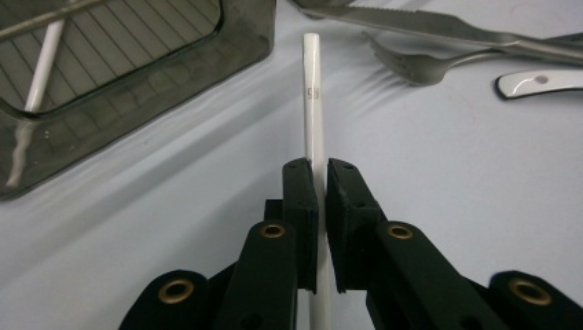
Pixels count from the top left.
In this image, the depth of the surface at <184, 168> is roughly 138 mm.
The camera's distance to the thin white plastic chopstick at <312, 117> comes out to 102 mm.
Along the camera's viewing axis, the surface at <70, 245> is 119 mm out.
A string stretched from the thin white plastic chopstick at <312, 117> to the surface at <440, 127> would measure 93 mm.
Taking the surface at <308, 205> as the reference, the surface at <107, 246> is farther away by 43 mm.
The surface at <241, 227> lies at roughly 128 mm from the camera.
